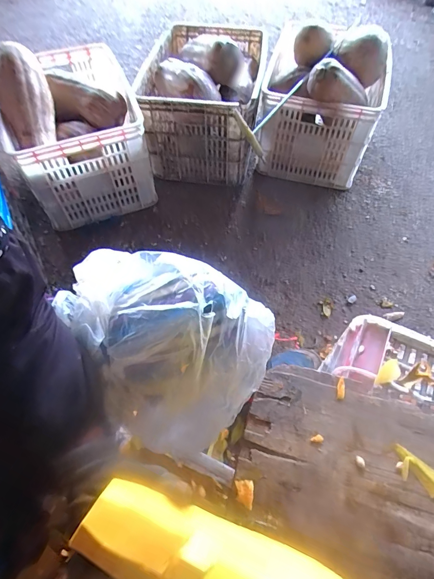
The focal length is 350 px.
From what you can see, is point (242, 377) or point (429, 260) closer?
point (242, 377)

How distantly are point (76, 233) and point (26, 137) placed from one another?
0.290 metres

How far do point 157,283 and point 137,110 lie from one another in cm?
71.3

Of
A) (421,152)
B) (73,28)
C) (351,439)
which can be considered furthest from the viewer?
(73,28)

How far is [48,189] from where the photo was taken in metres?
0.958

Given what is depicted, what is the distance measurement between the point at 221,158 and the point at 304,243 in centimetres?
37.4

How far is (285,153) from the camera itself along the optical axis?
1.107 m

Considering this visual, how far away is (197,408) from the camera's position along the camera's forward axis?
0.422 meters

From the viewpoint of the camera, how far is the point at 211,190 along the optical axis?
45.55 inches

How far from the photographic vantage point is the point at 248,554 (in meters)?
0.286

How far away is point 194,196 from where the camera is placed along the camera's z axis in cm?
116.4

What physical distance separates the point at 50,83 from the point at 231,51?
20.71 inches

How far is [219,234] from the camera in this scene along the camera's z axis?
1.114 meters

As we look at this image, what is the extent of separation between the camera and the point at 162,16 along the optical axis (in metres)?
1.800

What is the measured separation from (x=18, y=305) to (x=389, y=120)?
5.023 ft

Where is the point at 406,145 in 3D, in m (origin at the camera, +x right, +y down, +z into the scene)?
(0.730, -0.557, 1.339)

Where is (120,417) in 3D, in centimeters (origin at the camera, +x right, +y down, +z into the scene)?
(-11.6, 15.5, 41.8)

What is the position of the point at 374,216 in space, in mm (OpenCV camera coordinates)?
(518, -239, 1140)

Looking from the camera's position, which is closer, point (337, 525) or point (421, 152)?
point (337, 525)

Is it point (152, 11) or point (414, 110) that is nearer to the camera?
point (414, 110)

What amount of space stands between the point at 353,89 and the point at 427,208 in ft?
1.596

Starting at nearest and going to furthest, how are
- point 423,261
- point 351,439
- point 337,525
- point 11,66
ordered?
point 337,525, point 351,439, point 11,66, point 423,261

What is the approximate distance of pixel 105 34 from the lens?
1723mm
